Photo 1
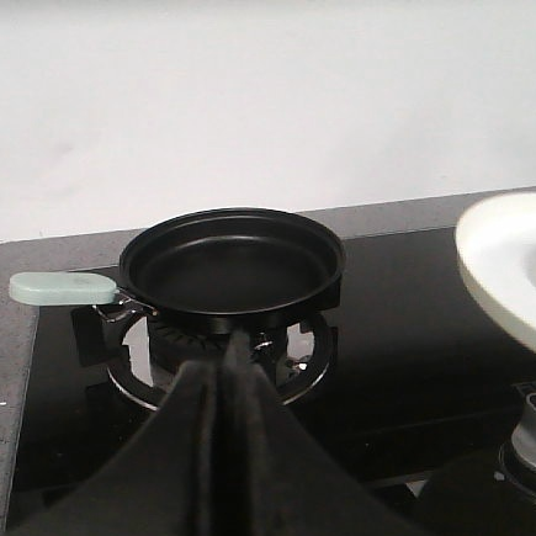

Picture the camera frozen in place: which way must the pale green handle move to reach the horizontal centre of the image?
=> right
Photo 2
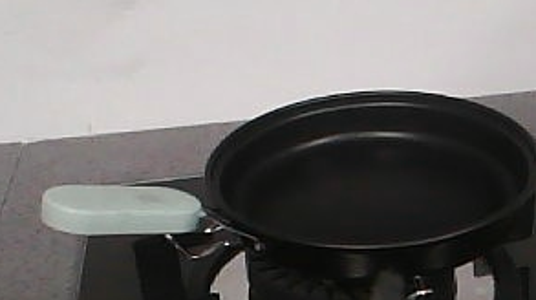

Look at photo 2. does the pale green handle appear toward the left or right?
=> left
